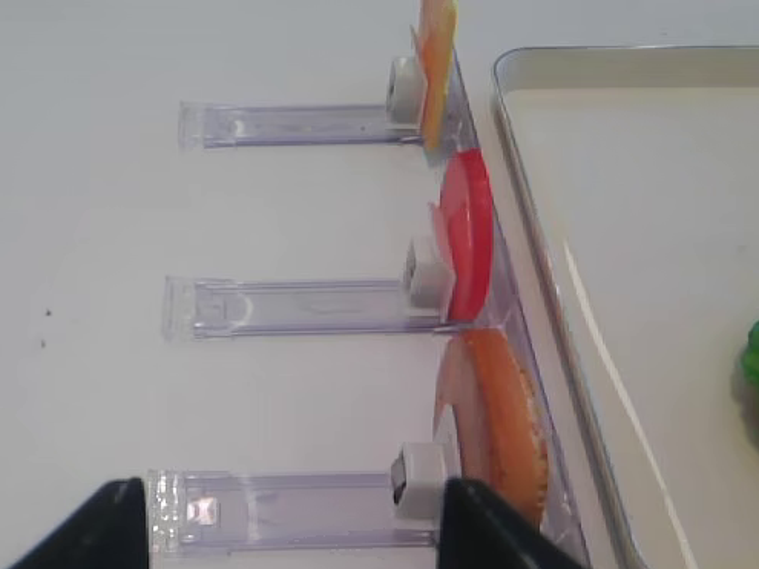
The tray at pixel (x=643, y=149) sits 374 mm from the gripper's fingertips.
